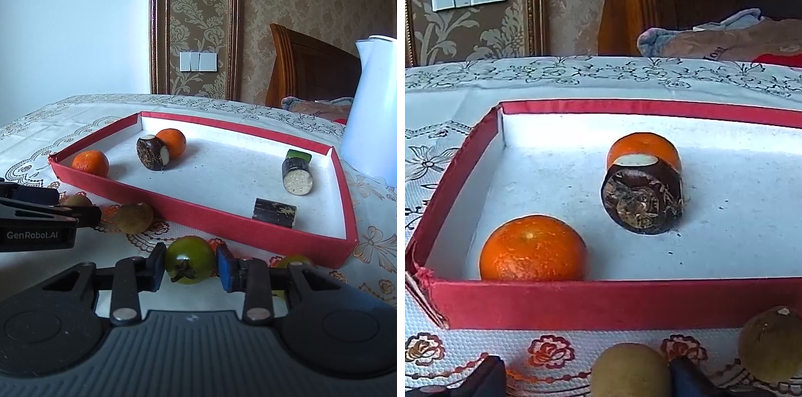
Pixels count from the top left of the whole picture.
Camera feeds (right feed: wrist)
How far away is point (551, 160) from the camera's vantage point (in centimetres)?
31.7

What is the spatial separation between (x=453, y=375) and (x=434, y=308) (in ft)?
0.088

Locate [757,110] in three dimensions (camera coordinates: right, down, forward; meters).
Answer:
(0.116, -0.069, 0.339)

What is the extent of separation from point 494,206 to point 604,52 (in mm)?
1069

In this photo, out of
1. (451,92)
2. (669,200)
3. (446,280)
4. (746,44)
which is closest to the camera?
(446,280)

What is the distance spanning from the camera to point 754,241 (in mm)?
242

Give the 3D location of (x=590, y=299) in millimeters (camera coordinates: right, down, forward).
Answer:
(-5, 37, 167)

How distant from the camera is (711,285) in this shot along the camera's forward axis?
0.166m

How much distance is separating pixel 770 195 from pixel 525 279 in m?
0.179

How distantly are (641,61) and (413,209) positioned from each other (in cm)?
40.9

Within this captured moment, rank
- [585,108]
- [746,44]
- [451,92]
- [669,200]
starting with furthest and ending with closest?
1. [746,44]
2. [451,92]
3. [585,108]
4. [669,200]

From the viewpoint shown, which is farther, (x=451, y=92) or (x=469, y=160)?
(x=451, y=92)

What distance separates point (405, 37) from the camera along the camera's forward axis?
801mm

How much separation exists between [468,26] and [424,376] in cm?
88.8

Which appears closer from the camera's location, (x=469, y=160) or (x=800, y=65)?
(x=469, y=160)

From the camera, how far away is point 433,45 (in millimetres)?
859

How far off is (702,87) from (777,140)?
175mm

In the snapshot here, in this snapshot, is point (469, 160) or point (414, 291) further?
point (469, 160)

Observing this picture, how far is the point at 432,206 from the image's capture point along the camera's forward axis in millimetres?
205

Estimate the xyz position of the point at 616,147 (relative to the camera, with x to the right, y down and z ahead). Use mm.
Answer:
(7, -29, 262)

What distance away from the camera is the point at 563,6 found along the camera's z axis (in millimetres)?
1132

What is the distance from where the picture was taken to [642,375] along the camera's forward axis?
0.426 feet

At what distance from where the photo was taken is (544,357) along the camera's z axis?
17.1 centimetres
